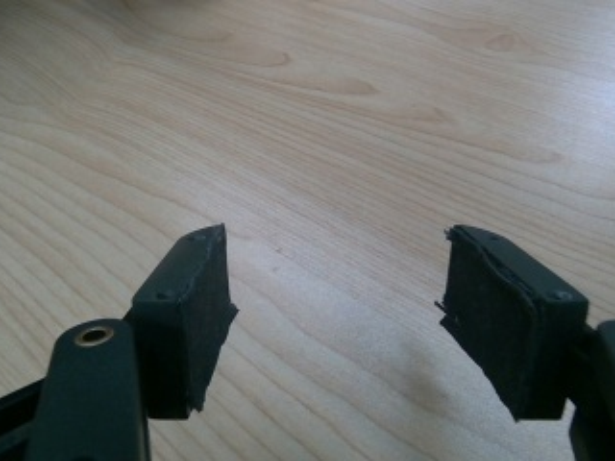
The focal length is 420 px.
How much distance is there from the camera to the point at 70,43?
0.245 m

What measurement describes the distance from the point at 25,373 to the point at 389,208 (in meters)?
0.145

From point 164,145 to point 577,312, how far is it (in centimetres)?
17.6

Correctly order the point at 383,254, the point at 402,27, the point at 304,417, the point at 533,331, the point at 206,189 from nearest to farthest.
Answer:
the point at 533,331, the point at 304,417, the point at 383,254, the point at 206,189, the point at 402,27

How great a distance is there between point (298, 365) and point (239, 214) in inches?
2.58

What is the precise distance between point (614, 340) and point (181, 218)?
0.485 ft

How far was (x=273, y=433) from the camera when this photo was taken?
127mm

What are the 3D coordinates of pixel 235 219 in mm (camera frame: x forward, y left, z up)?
(168, 29, 4)

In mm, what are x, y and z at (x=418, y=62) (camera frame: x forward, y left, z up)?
(204, -54, 82)

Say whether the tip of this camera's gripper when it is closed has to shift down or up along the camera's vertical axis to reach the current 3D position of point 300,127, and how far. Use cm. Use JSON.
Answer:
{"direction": "up", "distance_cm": 5.3}

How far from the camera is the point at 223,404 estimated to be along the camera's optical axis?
13.3 centimetres

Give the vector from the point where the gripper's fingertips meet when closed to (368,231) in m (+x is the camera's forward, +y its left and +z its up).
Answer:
(0.047, -0.015, 0.006)

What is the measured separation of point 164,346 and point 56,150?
17.2 centimetres

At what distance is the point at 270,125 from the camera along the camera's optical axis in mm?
193

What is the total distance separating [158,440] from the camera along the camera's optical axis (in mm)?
129

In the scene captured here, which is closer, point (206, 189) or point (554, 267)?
point (554, 267)

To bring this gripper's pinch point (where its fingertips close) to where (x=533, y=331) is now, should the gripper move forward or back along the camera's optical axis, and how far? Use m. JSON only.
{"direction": "back", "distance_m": 0.042}

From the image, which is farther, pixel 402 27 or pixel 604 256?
pixel 402 27

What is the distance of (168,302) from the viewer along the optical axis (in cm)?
6.8

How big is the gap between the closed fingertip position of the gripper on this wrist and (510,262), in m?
0.044

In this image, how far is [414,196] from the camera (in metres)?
0.165

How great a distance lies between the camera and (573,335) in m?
0.070

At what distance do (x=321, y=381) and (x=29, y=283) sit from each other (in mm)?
122

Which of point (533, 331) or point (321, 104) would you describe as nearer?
point (533, 331)

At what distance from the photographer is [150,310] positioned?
6.8 centimetres

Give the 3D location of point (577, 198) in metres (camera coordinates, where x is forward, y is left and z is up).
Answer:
(0.157, -0.101, 0.012)

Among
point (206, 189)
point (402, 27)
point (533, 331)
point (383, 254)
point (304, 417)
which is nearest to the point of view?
point (533, 331)
